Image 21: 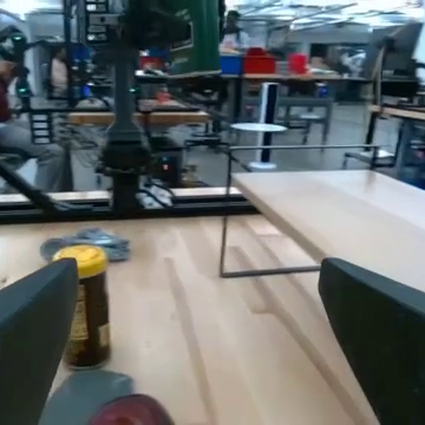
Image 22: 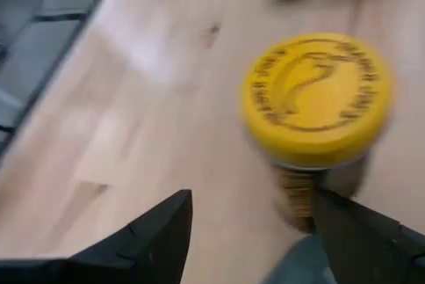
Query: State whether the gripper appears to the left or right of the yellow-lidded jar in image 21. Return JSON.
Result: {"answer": "right"}
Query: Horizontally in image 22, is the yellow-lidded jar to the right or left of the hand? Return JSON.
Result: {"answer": "right"}
